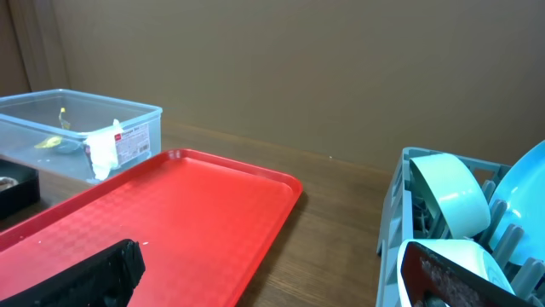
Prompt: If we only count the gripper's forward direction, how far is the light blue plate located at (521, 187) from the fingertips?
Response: 23.8 cm.

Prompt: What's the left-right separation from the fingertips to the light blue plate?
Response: Right by 32.8 cm.

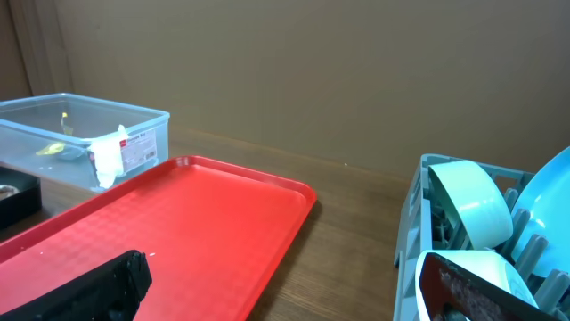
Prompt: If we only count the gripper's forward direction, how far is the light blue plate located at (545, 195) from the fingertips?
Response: 23.9 cm.

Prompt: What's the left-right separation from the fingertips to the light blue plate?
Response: Right by 32.9 cm.

